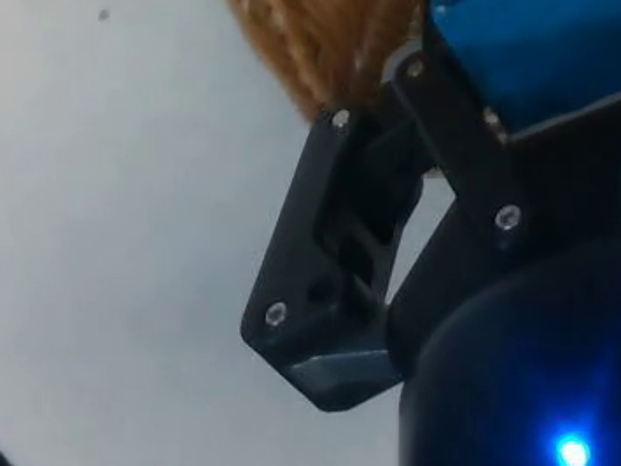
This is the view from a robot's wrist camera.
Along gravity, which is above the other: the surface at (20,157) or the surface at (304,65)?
The surface at (304,65)
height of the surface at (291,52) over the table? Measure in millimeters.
58 millimetres
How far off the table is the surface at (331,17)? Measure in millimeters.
44 millimetres
